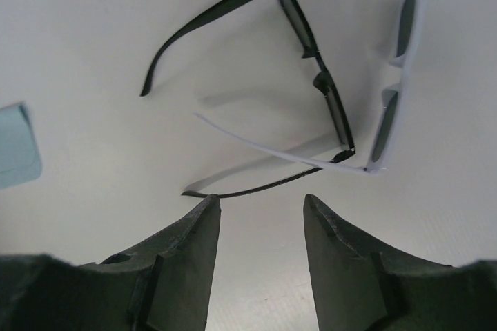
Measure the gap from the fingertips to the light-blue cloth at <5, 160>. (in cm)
29.9
